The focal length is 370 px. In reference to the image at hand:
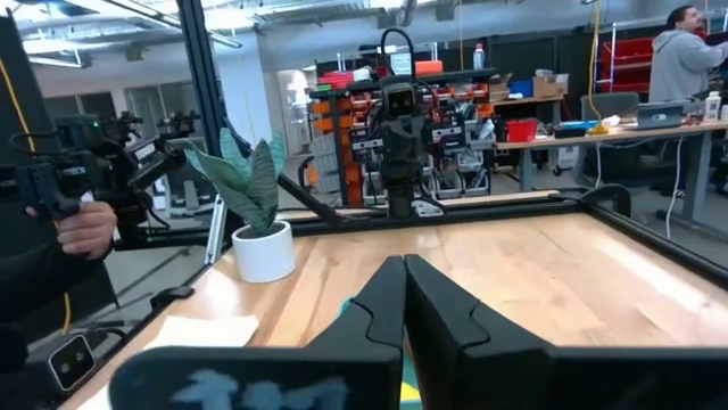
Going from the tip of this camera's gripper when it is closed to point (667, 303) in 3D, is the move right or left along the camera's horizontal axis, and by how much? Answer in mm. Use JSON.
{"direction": "right", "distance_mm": 329}

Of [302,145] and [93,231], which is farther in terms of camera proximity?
[302,145]

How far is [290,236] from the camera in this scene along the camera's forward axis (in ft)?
1.986

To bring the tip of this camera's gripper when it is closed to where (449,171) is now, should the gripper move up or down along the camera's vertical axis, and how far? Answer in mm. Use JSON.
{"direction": "up", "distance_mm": 250}

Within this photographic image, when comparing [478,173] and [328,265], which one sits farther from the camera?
[478,173]

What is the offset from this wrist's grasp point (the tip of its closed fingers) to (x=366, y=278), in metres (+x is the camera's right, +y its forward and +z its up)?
(-0.009, 0.449, -0.088)

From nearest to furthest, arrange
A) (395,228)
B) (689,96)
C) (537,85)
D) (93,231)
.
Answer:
1. (93,231)
2. (395,228)
3. (689,96)
4. (537,85)

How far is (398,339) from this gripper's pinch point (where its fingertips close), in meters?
0.048

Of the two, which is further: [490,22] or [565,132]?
[490,22]

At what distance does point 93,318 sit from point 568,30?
5459 mm

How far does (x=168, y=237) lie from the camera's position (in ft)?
2.654

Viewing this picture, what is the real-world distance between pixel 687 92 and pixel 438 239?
2.885 meters

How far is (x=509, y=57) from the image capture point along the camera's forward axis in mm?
4236

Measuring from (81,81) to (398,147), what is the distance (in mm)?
5865

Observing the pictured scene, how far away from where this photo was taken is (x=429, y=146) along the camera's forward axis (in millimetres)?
566

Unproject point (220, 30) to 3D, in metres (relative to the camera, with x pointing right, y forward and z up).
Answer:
(-1.894, 4.767, 2.301)

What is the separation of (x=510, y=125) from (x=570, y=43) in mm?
2667

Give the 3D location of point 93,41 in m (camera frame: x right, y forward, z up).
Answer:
(-3.487, 4.688, 2.125)

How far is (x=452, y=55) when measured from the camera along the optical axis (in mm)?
4450

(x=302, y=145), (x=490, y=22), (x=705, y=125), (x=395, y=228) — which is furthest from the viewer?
(x=302, y=145)

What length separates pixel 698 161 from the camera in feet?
8.298

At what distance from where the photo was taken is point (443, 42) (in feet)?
14.777

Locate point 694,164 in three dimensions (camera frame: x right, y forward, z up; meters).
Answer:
(2.295, 2.556, 0.300)

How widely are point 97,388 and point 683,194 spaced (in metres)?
3.589

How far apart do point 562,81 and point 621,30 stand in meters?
1.428

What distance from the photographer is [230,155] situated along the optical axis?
0.579 metres

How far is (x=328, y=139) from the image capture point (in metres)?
2.812
